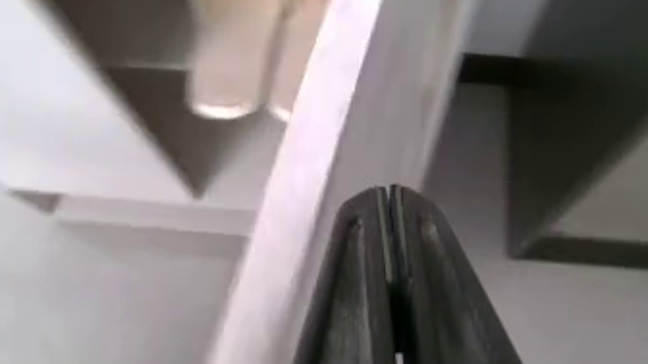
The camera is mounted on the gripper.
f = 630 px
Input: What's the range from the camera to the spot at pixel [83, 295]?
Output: 100.2 centimetres.
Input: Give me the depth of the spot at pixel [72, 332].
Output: 99.7 centimetres.
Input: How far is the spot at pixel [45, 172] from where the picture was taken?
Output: 86.8 centimetres.
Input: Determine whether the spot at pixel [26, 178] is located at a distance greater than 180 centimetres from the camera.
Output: No.
